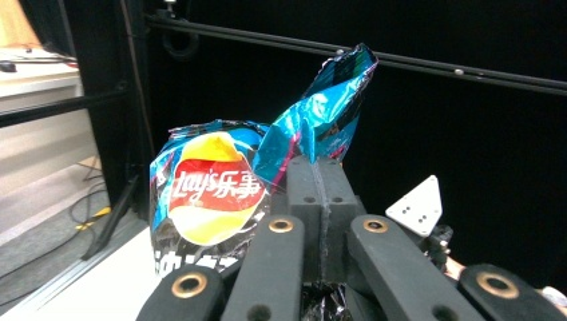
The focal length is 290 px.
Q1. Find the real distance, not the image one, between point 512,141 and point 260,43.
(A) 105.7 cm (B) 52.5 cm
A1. A

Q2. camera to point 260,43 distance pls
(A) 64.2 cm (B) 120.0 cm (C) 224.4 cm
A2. B

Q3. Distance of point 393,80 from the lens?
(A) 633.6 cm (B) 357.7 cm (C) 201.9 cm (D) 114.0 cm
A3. D

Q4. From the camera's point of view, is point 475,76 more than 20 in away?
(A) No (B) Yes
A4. B

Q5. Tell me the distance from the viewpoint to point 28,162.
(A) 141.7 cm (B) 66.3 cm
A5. A

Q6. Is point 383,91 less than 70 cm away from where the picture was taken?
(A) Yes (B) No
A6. B

